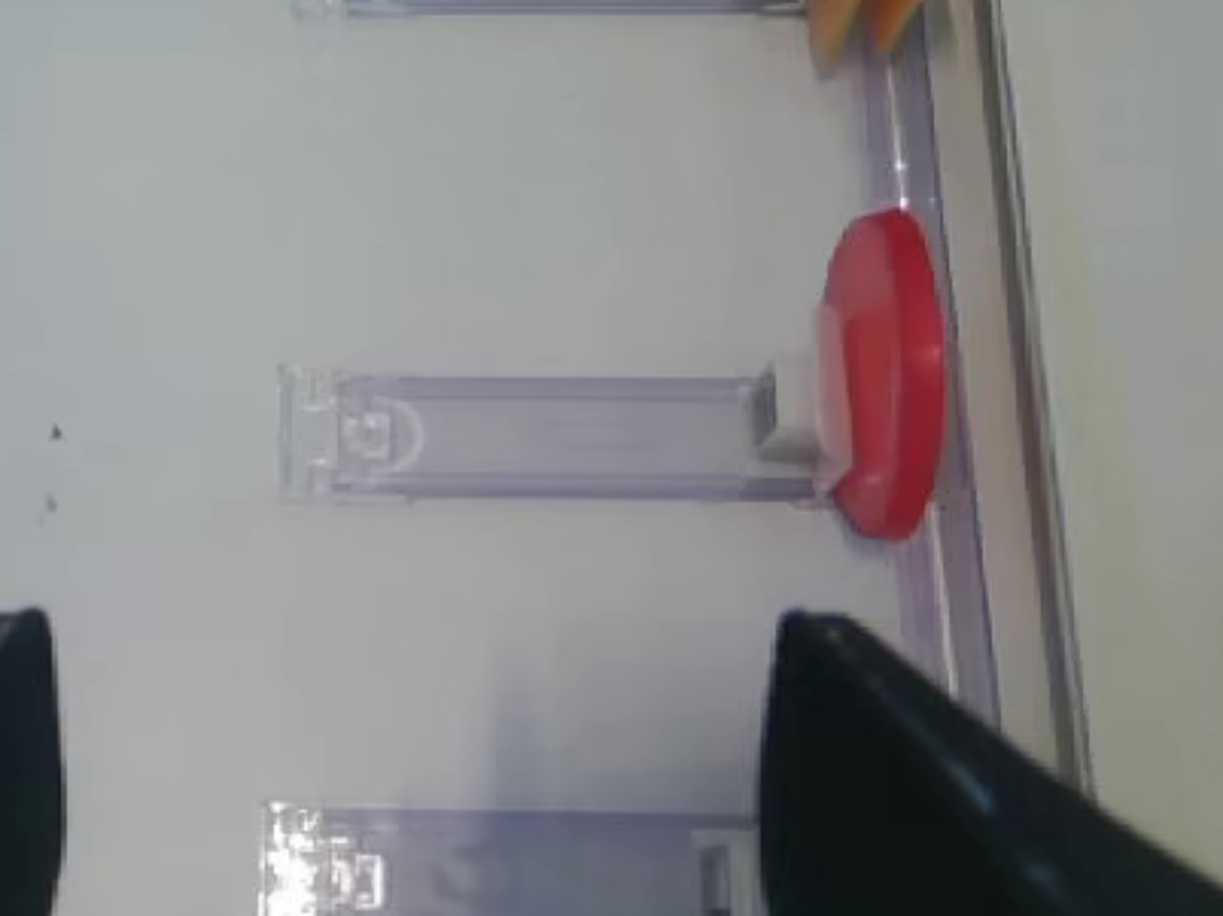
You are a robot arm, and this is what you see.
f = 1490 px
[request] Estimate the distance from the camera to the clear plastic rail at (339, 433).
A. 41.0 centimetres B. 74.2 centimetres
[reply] A.
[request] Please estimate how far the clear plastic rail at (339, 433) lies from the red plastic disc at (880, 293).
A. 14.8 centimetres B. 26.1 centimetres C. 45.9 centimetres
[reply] A.
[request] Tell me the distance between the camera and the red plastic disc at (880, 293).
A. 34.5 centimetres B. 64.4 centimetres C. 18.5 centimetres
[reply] A.
